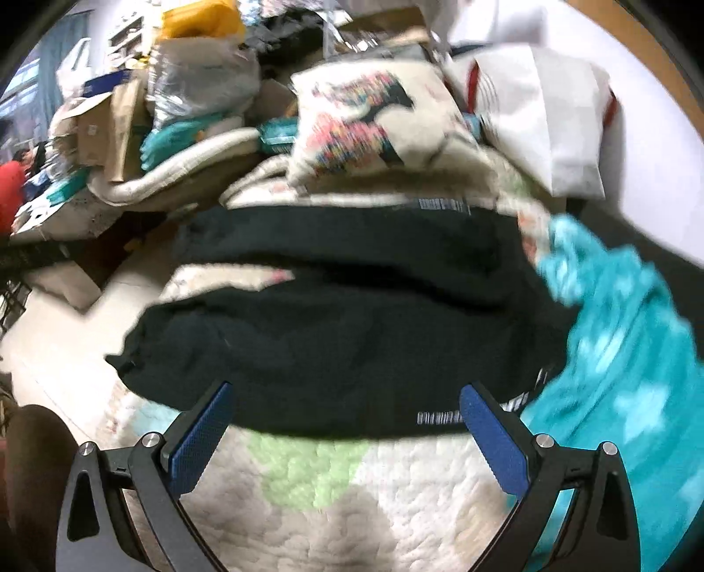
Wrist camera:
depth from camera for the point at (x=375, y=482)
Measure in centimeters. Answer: About 16.8 cm.
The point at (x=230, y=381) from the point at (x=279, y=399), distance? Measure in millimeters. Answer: Close to 51 mm.
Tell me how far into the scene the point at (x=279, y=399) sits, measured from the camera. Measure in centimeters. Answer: About 21.4 cm from the camera.
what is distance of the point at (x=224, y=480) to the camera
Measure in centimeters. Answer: About 16.2 cm.
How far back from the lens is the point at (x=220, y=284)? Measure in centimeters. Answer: Around 31.2 cm.
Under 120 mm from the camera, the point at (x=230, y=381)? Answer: no
